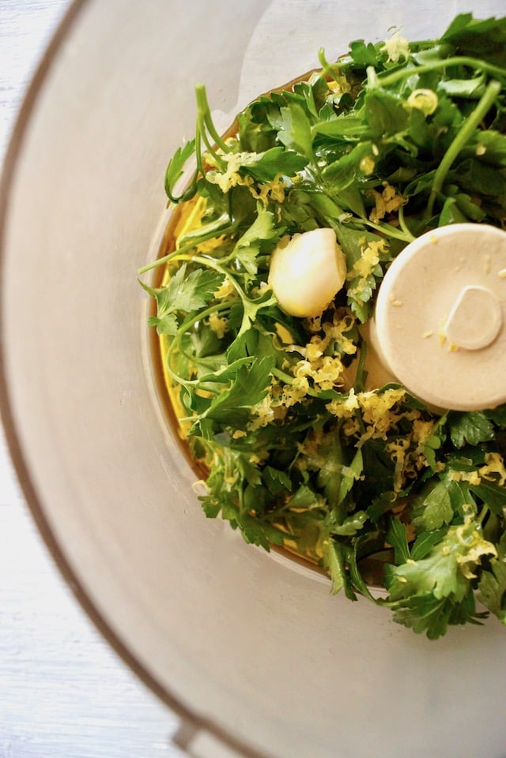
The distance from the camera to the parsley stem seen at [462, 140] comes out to 0.222 meters.
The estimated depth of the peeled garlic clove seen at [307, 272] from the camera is 0.235 meters.
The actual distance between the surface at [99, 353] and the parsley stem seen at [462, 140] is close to 0.114 meters.
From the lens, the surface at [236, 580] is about 0.283 meters away.
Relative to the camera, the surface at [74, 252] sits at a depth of 0.268 meters.
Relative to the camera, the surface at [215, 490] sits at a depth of 0.263 meters.
